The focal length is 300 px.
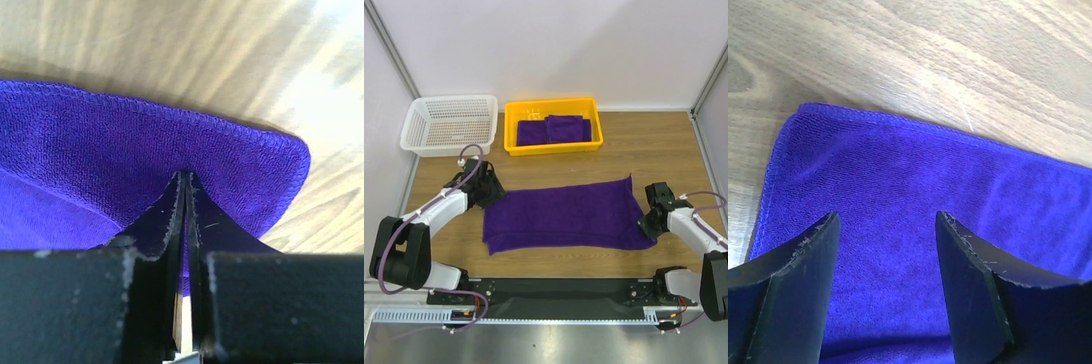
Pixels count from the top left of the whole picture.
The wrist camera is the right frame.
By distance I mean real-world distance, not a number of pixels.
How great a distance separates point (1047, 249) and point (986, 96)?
16.2 centimetres

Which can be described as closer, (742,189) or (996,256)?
(996,256)

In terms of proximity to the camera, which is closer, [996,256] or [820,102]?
[996,256]

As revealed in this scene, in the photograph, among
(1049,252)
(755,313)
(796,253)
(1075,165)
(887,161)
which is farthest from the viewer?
(1049,252)

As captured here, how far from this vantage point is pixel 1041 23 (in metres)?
0.19

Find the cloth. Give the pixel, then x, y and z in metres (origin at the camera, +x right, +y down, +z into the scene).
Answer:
(986,197), at (0.056, 0.012, 0.225)

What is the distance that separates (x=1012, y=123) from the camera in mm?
212

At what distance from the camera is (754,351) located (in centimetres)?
6.2

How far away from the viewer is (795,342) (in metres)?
0.08

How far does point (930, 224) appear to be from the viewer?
21.3 cm

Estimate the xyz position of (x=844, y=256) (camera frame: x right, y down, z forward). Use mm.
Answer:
(-43, 49, 192)

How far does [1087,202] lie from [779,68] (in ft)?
0.89

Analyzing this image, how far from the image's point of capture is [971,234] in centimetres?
11.5

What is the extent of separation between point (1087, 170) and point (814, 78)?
232 mm

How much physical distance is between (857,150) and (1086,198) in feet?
0.71

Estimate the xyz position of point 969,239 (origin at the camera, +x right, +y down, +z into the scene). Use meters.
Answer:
(0.021, 0.021, 0.108)

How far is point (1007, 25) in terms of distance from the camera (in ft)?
0.61

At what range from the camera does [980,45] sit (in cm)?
18.2
